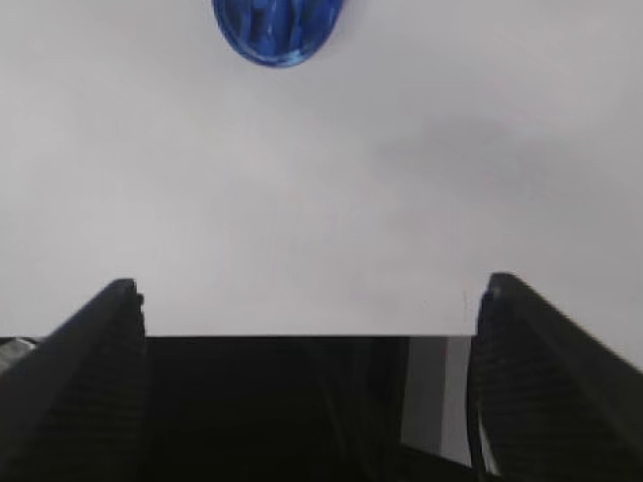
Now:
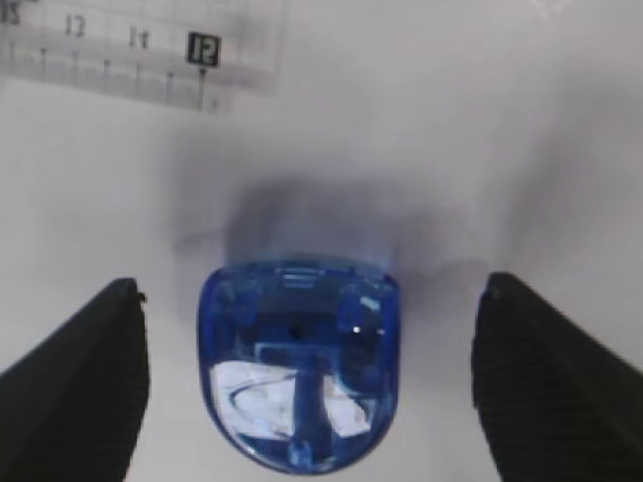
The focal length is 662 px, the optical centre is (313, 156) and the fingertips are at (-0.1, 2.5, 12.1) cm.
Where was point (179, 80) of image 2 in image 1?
out of view
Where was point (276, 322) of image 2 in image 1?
out of view
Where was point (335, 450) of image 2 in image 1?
[291, 47]
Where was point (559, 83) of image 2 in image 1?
out of view
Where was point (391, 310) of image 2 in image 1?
out of view
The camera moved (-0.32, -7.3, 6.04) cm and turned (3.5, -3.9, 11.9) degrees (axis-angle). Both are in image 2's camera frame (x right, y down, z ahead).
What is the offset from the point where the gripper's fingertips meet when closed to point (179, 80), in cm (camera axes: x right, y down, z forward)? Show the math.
In image 1: out of view, so can't triangulate
Depth ≈ 10.5 cm
Right of the camera = (x - centre x) × depth / focal length = (179 - 313) × 10.5 / 662 = -2.1 cm
Down from the camera = (y - centre y) × depth / focal length = (80 - 156) × 10.5 / 662 = -1.2 cm
Offset = (right, down, depth) - fingertips = (-2.1, -1.2, 10.5) - (-0.1, 2.5, 12.1) = (-2.0, -3.7, -1.6) cm
Would the fingertips close on that exact spot? no
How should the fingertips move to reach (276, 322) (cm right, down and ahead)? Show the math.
In image 1: out of view, so can't triangulate
Depth ≈ 11.8 cm
Right of the camera = (x - centre x) × depth / focal length = (276 - 313) × 11.8 / 662 = -0.7 cm
Down from the camera = (y - centre y) × depth / focal length = (322 - 156) × 11.8 / 662 = 3.0 cm
Offset = (right, down, depth) - fingertips = (-0.7, 3.0, 11.8) - (-0.1, 2.5, 12.1) = (-0.6, 0.5, -0.3) cm
Would the fingertips close on that exact spot? yes
